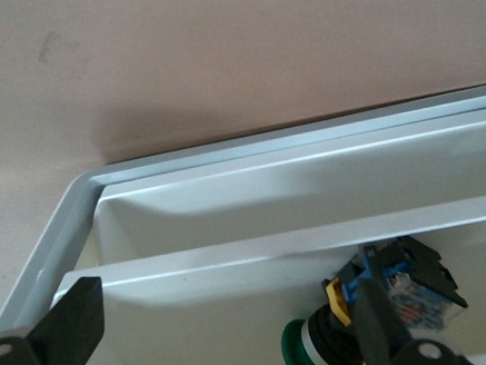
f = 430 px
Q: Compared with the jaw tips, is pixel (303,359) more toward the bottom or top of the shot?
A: Pixel (303,359) is closer to the bottom edge than the jaw tips.
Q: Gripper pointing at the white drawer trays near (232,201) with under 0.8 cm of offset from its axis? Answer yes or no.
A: no
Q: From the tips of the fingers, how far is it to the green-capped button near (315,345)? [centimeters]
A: The Euclidean distance from the gripper fingertips to the green-capped button near (315,345) is 5.1 cm.
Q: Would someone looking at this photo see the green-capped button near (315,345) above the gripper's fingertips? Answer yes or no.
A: No.
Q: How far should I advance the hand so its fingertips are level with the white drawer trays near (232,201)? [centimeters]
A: To be level with the white drawer trays near (232,201), the gripper must still advance 9.1 cm.
